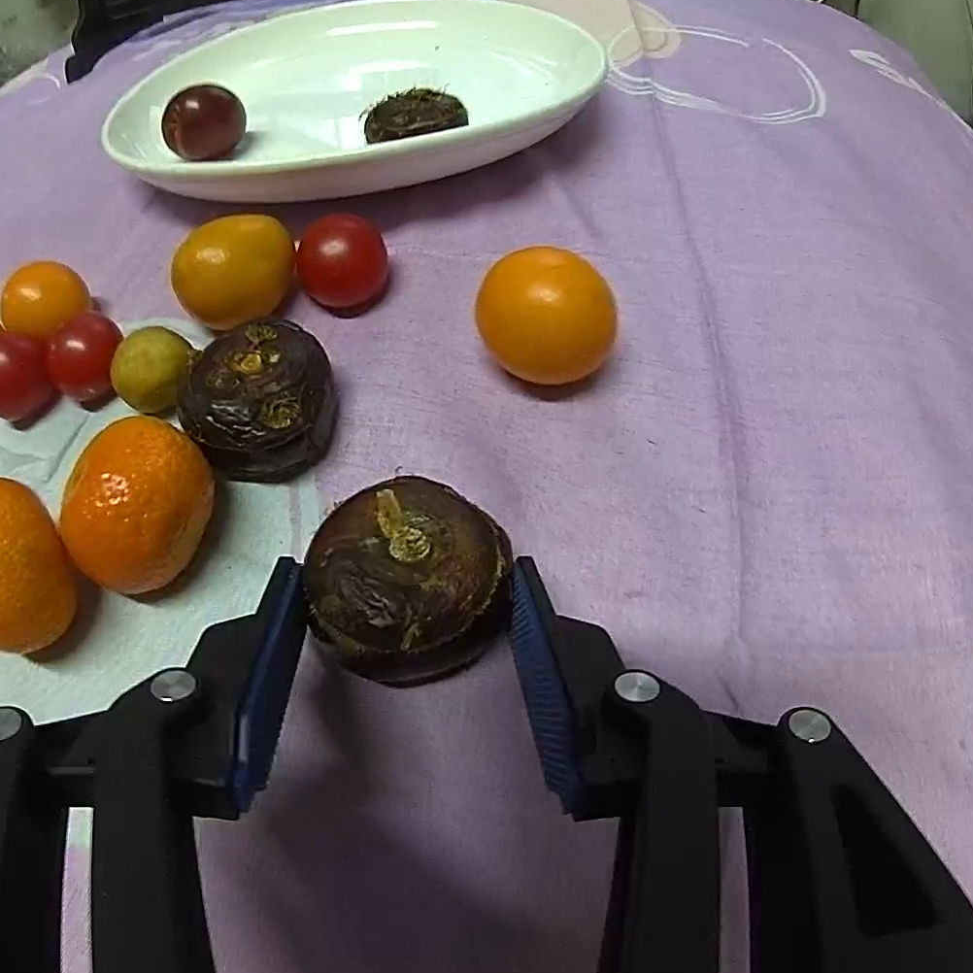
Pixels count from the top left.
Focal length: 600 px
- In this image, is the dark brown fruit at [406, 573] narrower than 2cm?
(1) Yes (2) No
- (2)
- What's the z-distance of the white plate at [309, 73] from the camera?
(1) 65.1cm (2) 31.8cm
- (2)
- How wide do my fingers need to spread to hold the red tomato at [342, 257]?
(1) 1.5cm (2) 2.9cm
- (2)
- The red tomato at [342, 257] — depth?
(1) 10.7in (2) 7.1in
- (2)
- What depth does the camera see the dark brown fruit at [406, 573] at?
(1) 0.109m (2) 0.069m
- (1)
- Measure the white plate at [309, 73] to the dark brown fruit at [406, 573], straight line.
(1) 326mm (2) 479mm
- (1)
